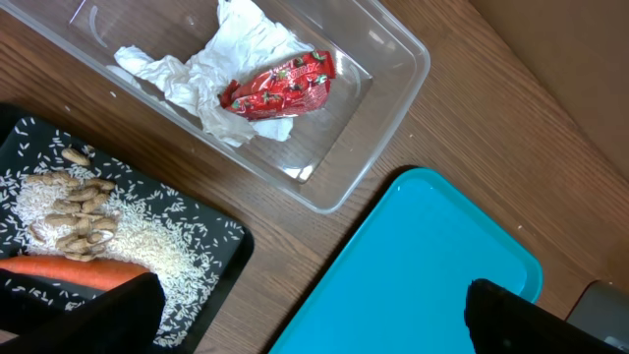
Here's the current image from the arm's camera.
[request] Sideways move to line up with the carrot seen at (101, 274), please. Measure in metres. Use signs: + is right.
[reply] -0.215
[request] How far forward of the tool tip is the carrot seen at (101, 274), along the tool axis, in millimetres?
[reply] 170
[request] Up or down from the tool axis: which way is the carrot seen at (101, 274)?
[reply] down
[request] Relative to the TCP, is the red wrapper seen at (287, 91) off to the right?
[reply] nope
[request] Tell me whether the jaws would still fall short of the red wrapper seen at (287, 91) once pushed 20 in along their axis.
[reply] nope
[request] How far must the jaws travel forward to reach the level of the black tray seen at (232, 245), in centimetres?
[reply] 22.5
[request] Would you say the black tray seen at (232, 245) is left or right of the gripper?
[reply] left
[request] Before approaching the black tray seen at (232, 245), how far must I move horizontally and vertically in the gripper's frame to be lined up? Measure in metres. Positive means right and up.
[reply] (-0.097, -0.159)
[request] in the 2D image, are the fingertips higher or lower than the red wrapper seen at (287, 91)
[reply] lower
